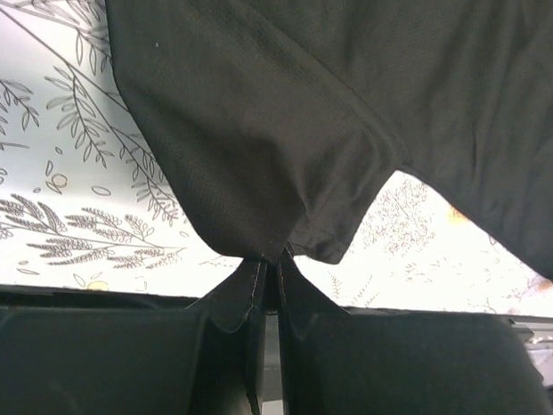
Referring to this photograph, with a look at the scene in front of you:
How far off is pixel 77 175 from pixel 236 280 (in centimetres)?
9.1

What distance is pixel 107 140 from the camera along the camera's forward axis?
0.141 metres

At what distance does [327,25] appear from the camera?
0.145 meters

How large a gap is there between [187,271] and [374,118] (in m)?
0.131

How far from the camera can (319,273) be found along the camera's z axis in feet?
0.801

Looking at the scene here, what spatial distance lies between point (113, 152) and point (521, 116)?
23.1 cm

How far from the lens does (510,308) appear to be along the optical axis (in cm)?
42.4

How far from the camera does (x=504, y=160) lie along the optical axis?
0.233 m

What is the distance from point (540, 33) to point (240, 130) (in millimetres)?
168

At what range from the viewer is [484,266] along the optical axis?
1.087ft

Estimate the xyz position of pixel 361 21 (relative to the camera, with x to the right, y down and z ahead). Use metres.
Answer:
(0.036, -0.080, 0.150)

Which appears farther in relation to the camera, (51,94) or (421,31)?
(421,31)

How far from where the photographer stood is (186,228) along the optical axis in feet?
0.594

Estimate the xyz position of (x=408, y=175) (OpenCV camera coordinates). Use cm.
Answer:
(8.2, -2.0, 21.8)

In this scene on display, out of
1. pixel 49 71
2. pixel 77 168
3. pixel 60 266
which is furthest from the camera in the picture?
pixel 60 266

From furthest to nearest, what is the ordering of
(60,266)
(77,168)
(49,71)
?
(60,266) → (77,168) → (49,71)

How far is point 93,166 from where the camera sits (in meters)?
0.145

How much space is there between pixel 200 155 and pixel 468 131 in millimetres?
158

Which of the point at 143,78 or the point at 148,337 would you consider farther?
the point at 143,78

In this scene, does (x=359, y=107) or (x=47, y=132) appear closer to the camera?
(x=47, y=132)

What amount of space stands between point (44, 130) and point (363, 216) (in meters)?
0.171

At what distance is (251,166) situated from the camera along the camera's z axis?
167mm

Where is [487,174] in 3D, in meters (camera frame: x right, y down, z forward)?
(0.142, -0.022, 0.234)
